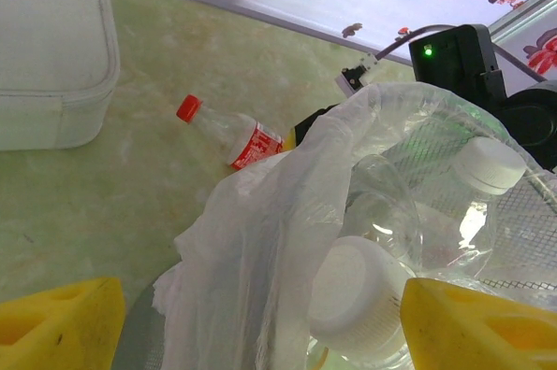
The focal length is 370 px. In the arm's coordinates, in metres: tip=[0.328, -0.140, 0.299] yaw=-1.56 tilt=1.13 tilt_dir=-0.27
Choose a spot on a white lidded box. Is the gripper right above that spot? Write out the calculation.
White lidded box: at (23, 27)
Spot straight below the gripper: (261, 272)
Gap right in the picture ~ -0.118 m
Gap up in the picture ~ 0.216 m
Picture right, in the arm's axes = (cos(yaw), sin(yaw)) = (cos(-1.56), sin(-1.56)) = (0.011, -1.000)
Picture up, in the arm's axes = (-sin(yaw), cos(yaw)) = (1.000, 0.011)
Move = gap right * picture right + gap up * picture up = -0.118 * (0.011, -1.000) + 0.216 * (1.000, 0.011) = (0.215, 0.120) m
Target = tip + move = (0.328, -0.140) + (0.215, 0.120) = (0.543, -0.020) m
Length of the move = sqrt(0.215**2 + 0.120**2) = 0.246 m
Lined up (within 0.02 m)? 0.246 >= 0.02, so no
